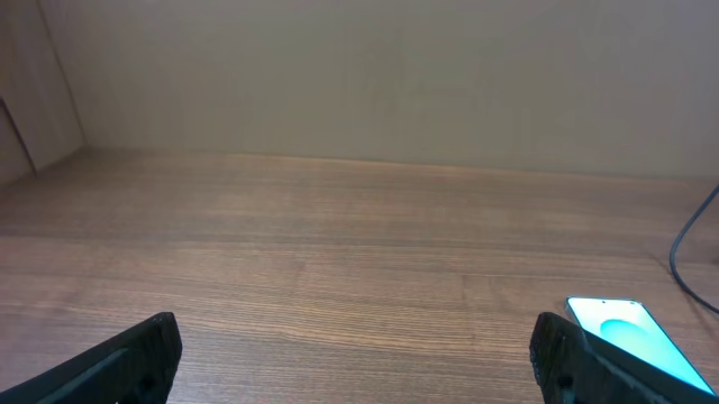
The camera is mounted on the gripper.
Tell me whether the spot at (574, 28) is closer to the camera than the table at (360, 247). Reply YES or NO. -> NO
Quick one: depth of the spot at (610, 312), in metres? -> 0.328
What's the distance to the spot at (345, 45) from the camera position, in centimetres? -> 55.1
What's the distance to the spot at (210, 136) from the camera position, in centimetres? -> 64.4
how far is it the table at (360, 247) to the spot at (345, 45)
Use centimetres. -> 32.0
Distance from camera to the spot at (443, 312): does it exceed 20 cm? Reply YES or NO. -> YES
